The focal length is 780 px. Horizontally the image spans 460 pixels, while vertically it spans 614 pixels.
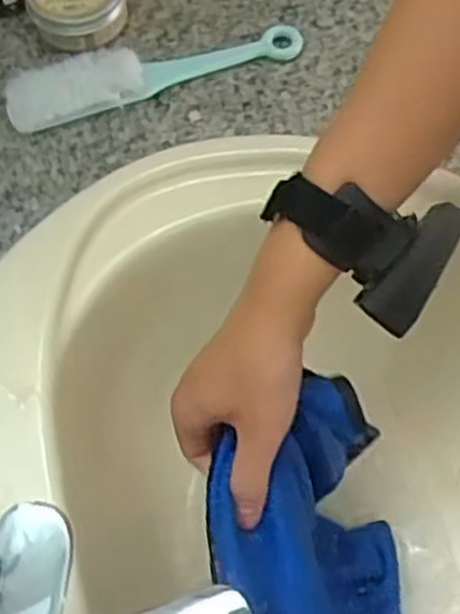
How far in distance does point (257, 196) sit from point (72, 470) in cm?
19.9

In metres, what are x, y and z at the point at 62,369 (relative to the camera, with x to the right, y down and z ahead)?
(-0.092, 0.033, 0.445)

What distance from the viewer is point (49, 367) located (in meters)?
0.439

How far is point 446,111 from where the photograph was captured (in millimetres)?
341

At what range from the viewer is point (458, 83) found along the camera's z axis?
0.334 m

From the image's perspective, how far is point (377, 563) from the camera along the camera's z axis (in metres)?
0.531

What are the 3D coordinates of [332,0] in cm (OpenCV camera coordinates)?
(7.6, -22.8, 56.1)

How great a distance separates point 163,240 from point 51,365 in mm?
104

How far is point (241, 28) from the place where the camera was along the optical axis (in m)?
0.555

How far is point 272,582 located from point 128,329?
17.0 cm

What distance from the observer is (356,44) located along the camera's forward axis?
0.546 metres

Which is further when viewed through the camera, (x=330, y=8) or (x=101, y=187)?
(x=330, y=8)

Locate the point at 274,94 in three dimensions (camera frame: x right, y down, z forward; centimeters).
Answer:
(3.1, -14.8, 53.1)

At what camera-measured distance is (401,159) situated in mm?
351

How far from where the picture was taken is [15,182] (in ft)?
1.666

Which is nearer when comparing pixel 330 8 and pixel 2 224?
pixel 2 224

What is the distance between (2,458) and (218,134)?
0.795 feet

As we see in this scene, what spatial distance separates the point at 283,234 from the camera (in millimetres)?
375

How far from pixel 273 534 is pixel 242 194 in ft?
0.676

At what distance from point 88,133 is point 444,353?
0.937ft
